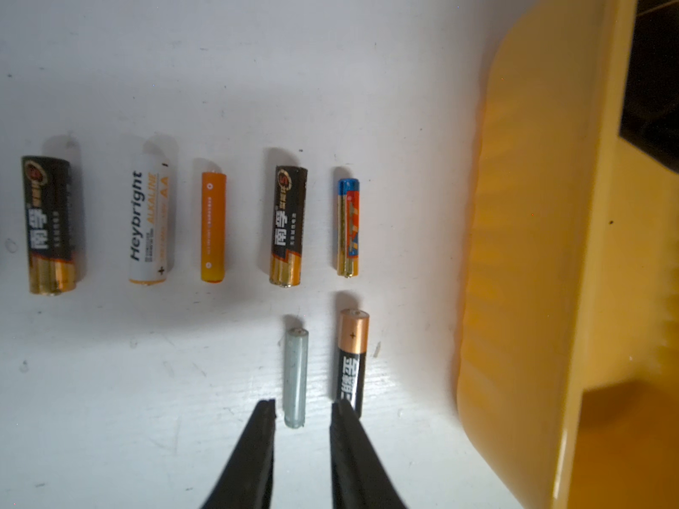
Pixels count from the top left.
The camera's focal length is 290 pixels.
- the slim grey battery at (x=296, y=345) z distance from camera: 131 millimetres
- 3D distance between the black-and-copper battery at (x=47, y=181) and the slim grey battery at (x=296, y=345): 114 millimetres
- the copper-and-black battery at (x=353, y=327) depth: 131 millimetres
